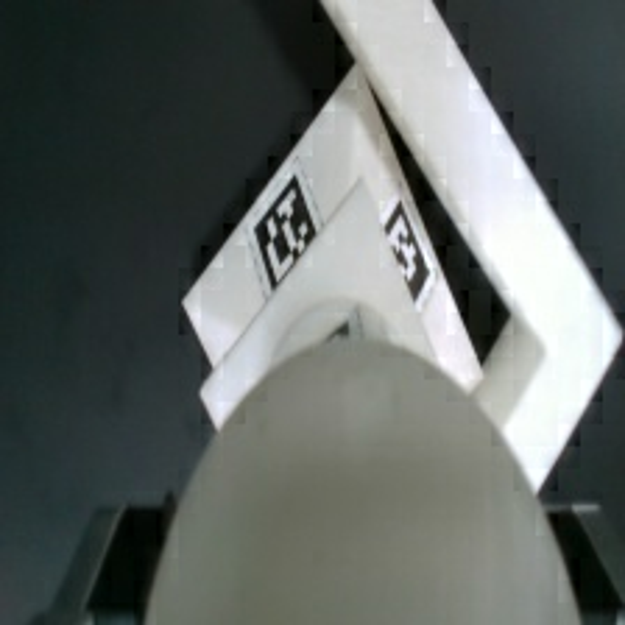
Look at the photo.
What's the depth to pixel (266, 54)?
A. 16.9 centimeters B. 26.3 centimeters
A
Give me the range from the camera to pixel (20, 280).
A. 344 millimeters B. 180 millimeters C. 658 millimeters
B
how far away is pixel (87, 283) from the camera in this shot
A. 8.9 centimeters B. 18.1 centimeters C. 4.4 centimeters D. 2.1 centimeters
B
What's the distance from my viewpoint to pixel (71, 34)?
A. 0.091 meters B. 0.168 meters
B
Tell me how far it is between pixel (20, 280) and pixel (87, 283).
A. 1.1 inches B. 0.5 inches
A
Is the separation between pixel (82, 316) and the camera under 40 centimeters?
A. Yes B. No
A
